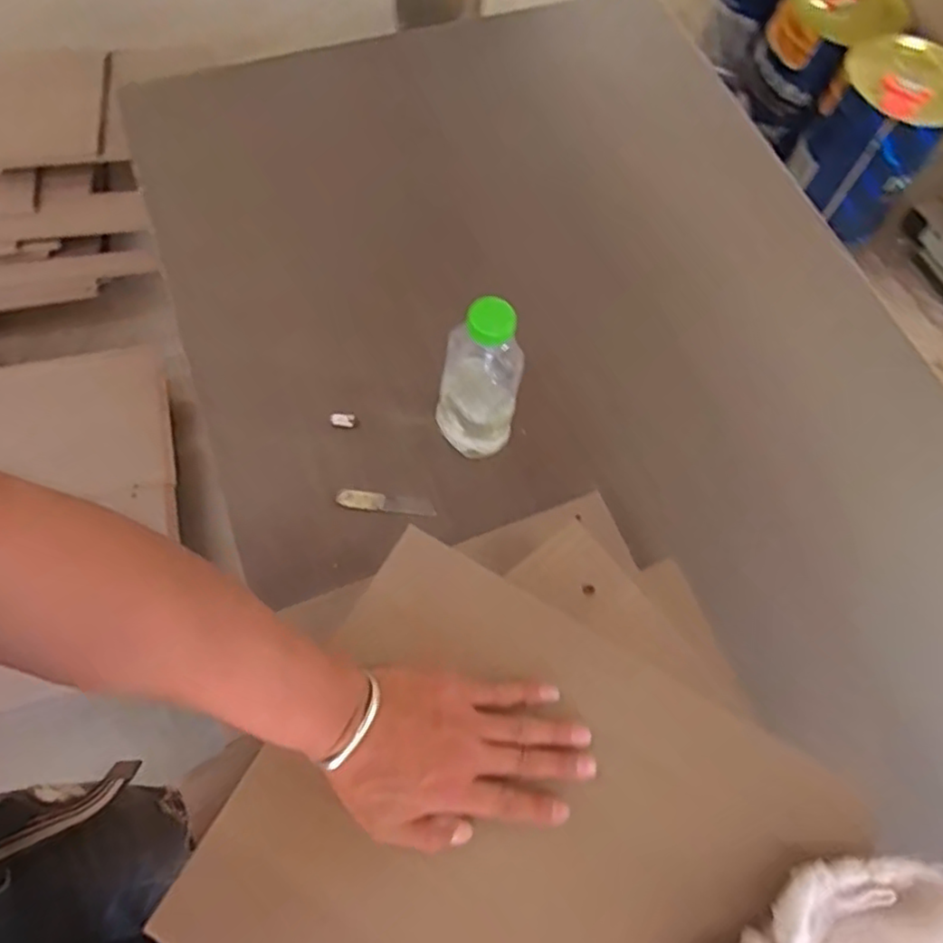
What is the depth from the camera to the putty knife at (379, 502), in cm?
73.0
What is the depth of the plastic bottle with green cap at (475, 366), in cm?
65.0
